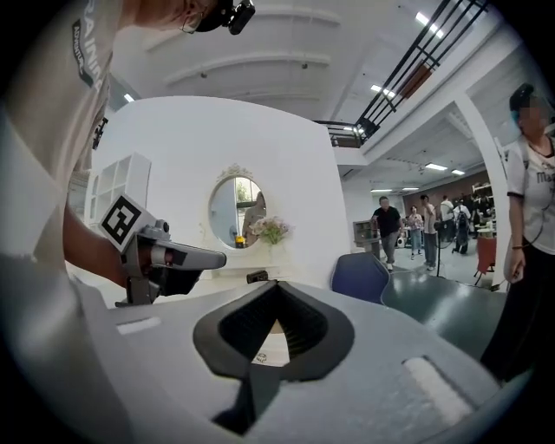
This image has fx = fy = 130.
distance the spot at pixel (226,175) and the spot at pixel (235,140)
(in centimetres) It's about 35.6 cm.
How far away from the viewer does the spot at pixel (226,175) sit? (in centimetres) The spot at pixel (226,175) sits about 95.1 cm away.
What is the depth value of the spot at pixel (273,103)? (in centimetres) I'd estimate 351.1 cm.
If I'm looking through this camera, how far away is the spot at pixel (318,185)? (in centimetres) Looks like 101.3 cm.
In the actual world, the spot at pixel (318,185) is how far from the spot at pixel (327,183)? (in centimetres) About 8.3 cm.
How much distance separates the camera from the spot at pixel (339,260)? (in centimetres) 92.1 cm.
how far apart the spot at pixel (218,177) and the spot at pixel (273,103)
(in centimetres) I'd say 434.7 cm.
